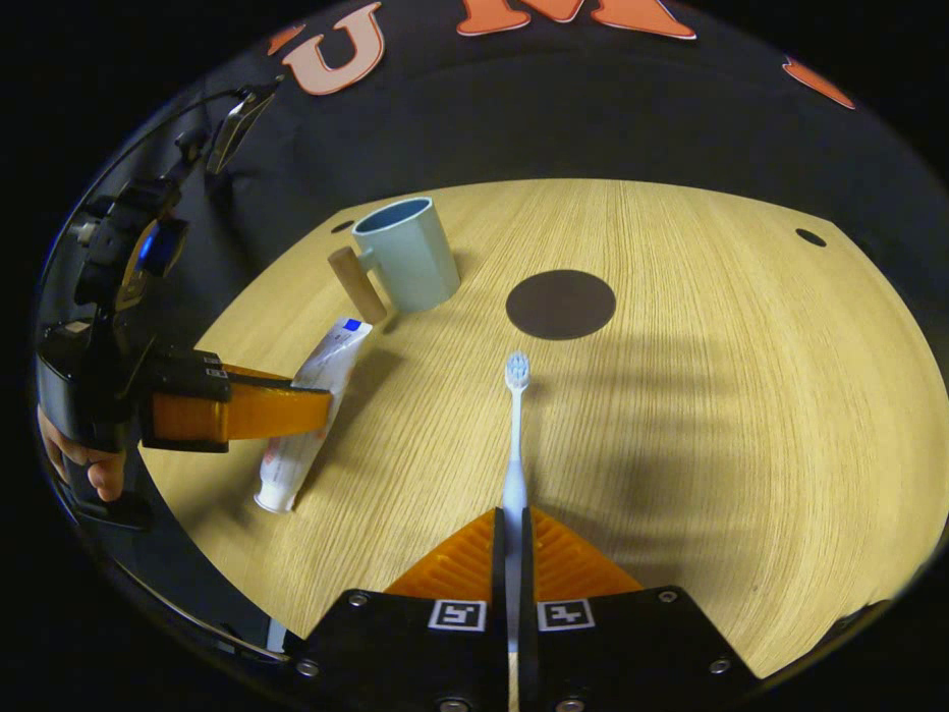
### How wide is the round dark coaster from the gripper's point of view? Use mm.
97

